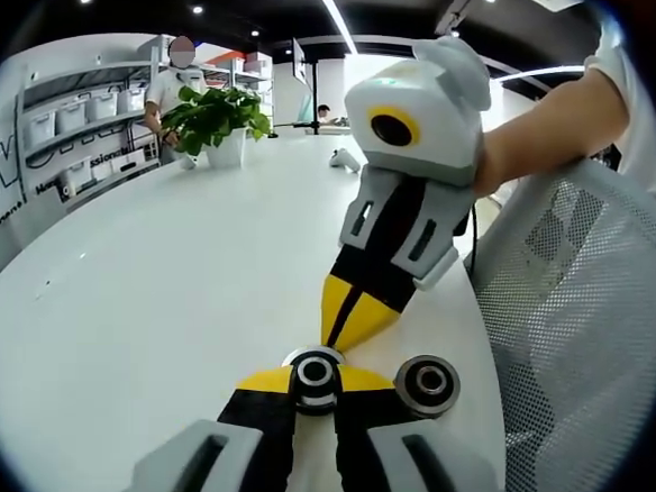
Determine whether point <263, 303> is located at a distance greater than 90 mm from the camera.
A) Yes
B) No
A)

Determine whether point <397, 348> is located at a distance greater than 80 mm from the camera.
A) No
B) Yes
B)

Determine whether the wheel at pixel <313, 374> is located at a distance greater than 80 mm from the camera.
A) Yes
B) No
A)

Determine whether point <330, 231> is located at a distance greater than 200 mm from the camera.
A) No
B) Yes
B)

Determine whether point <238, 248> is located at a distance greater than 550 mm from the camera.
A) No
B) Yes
A)

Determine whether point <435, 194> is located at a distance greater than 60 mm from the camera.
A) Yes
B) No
A)

